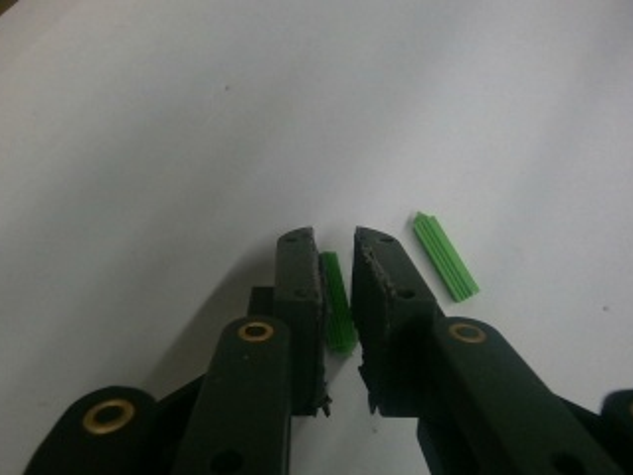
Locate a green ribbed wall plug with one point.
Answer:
(337, 305)

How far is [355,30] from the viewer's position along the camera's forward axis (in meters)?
0.149

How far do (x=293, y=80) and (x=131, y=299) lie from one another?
0.084m

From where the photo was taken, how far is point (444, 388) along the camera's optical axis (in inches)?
2.57

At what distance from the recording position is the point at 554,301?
0.412 ft

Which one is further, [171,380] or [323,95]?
[323,95]

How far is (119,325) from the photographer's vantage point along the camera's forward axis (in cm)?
11.0

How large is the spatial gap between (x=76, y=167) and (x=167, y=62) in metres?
0.045

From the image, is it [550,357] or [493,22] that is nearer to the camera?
[550,357]

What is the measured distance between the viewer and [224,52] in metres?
0.140

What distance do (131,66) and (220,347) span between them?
0.109 meters

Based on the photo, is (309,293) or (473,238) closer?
(309,293)

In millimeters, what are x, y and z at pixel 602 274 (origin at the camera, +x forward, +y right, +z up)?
(130, 84, -11)

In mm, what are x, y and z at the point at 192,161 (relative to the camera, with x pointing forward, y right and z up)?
(126, -37, 23)

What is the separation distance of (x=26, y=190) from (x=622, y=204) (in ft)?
0.587

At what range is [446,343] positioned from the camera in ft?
0.226

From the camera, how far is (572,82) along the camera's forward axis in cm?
15.2

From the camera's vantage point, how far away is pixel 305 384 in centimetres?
7.7
